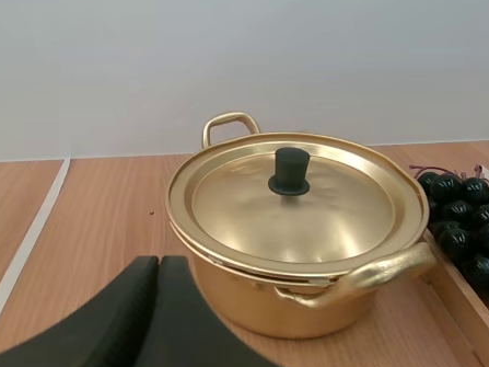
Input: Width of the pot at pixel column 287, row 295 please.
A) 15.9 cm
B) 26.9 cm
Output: A
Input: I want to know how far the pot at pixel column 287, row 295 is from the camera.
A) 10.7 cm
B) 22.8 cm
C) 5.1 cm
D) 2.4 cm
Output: B
